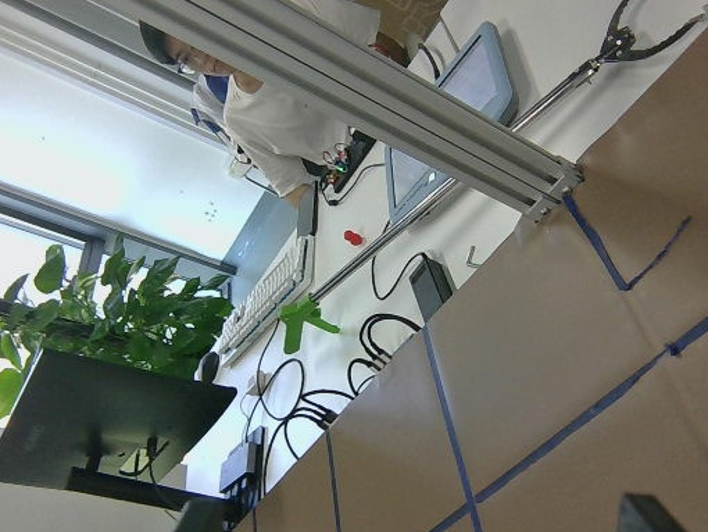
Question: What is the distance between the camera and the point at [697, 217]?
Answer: 51.3cm or so.

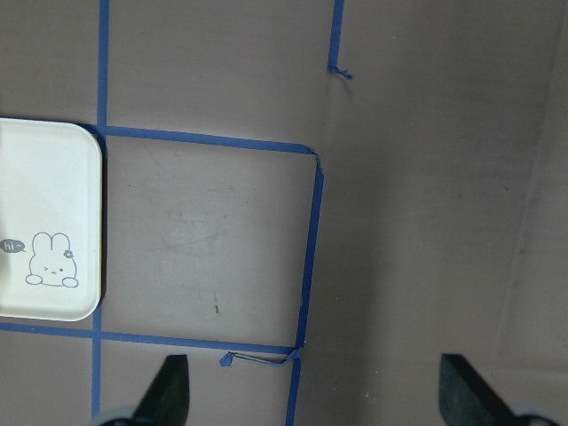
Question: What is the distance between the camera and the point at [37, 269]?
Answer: 46.8cm or so.

